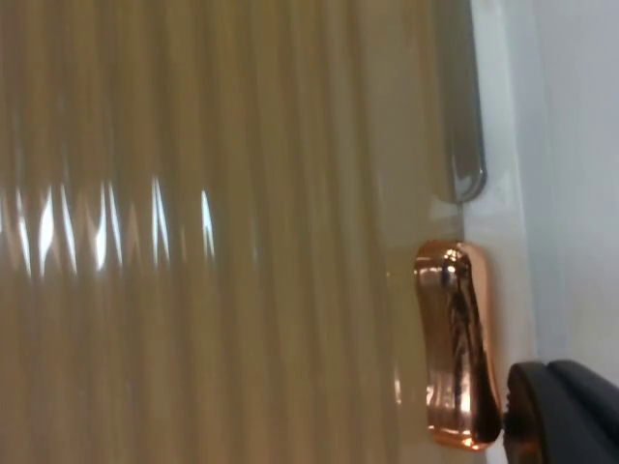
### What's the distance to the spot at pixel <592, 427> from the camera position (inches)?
3.5in

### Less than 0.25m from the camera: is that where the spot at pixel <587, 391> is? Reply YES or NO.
YES

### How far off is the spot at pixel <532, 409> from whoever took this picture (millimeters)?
102mm

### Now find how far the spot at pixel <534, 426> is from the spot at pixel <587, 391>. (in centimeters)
1.1cm

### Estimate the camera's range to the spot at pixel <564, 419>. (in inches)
3.6in

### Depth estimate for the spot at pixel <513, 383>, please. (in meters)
0.116m

